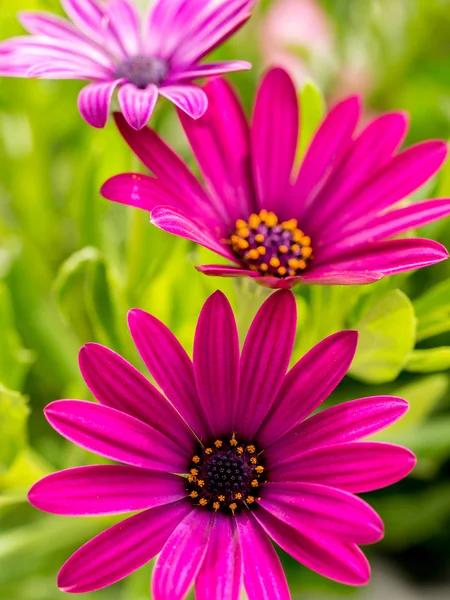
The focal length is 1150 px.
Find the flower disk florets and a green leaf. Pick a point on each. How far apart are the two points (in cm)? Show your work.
Flower disk florets: at (271, 245), depth ~ 20.4 cm
Green leaf: at (384, 339), depth ~ 19.3 cm
Difference in the image plane ~ 2.5 cm
Depth difference = 20.4 - 19.3 = 1.1 cm
Distance = sqrt(difference in the image plane**2 + depth difference**2) = sqrt(2.5**2 + 1.1**2) = 2.7 cm
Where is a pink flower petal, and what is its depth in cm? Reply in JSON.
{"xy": [104, 491], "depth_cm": 16.8}
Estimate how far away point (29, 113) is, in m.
0.263
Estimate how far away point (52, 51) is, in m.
0.191
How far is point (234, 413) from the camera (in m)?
0.185
